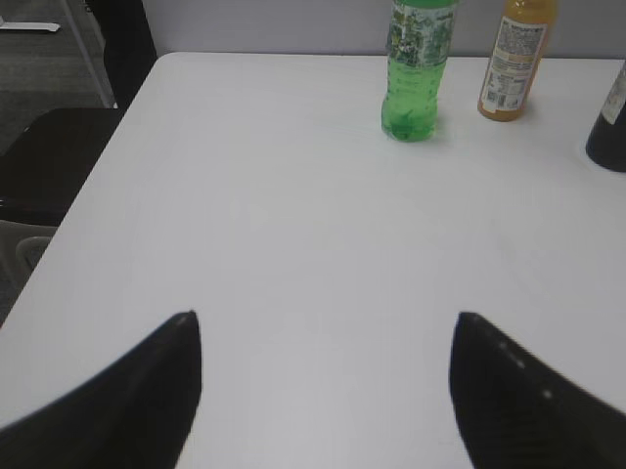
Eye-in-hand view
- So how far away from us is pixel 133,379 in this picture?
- 85 mm
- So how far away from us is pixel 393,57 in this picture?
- 499 mm
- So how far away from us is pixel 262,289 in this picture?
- 409 mm
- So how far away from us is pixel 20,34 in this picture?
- 2266 mm
